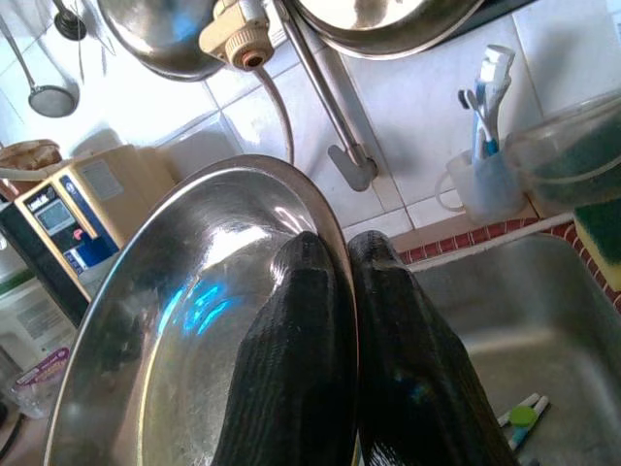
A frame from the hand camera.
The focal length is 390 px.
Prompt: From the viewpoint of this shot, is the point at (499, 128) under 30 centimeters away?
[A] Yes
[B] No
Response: B

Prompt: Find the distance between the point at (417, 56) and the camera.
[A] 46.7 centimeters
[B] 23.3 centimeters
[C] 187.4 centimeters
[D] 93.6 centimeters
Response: A

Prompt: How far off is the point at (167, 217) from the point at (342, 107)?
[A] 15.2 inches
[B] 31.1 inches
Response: A

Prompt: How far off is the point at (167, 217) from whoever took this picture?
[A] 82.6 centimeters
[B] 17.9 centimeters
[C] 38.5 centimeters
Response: B

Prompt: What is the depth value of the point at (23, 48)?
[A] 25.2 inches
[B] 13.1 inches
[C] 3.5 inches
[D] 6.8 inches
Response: A

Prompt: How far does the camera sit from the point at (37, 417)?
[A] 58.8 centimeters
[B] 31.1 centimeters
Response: A

